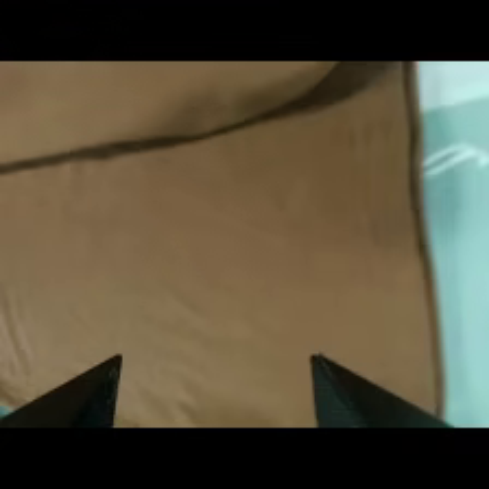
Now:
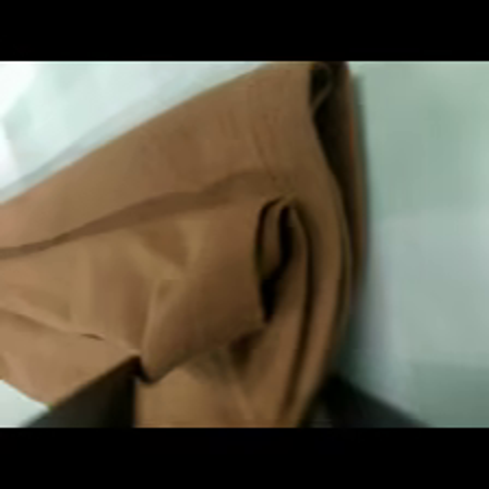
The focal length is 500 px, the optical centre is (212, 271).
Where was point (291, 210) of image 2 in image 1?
out of view
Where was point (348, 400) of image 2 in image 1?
on the gripper
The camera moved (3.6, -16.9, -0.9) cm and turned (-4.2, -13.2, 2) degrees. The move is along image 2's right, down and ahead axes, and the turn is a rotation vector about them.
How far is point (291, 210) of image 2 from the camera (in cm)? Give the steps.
In image 1: out of view, so can't triangulate
Depth by eye ≈ 14.0 cm
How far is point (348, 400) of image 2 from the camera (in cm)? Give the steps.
In image 1: it moves with the camera, so can't triangulate
Depth by eye ≈ 14.9 cm
